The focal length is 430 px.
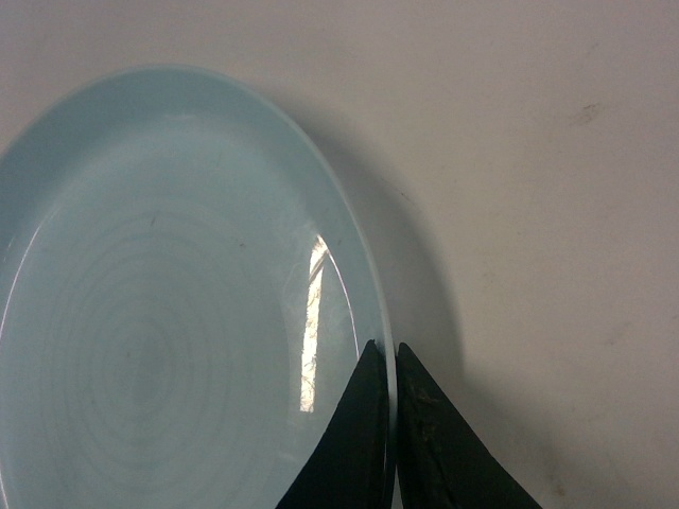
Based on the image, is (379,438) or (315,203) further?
(315,203)

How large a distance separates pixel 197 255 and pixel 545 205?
9.6cm

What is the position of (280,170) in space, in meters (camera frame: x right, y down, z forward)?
(-0.018, -0.027, 0.118)

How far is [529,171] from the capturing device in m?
0.100

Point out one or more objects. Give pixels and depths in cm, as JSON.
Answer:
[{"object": "blue tray", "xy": [181, 298], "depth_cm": 12.9}]

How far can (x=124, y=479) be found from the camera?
0.132 m

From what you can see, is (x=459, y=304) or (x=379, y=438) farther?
(x=459, y=304)

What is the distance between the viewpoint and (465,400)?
0.099 m

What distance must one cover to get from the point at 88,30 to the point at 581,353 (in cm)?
21.3

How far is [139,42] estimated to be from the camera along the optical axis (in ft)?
0.529

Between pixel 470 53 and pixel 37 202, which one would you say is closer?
pixel 470 53

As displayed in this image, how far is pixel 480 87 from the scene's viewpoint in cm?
10.6

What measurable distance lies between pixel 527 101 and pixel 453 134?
0.061ft

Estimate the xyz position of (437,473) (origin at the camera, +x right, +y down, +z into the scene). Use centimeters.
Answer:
(1.4, 3.2, 6.5)

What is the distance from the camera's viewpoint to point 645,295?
0.090m

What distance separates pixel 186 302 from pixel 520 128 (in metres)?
0.103

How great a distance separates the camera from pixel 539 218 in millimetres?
98

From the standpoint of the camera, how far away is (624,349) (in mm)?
91
